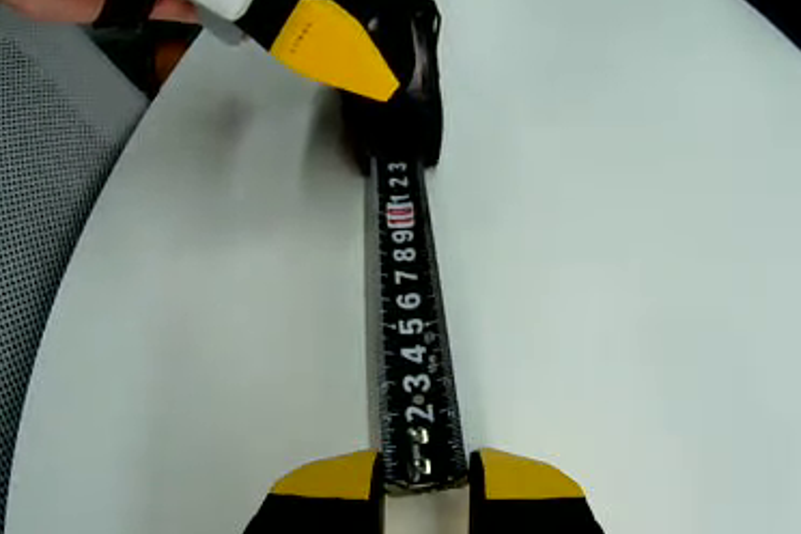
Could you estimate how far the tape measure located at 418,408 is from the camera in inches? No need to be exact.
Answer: 5 inches
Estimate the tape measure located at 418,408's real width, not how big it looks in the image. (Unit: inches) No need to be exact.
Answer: 1 inch
